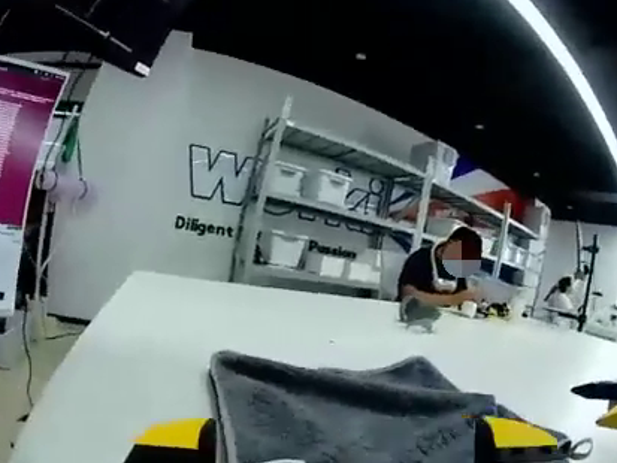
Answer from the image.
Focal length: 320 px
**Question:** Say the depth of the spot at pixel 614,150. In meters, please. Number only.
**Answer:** 1.959

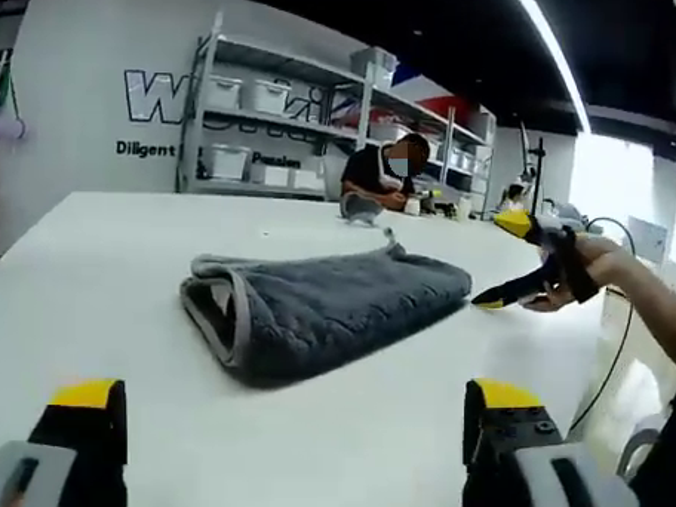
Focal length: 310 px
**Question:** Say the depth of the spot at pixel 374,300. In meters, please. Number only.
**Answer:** 0.297

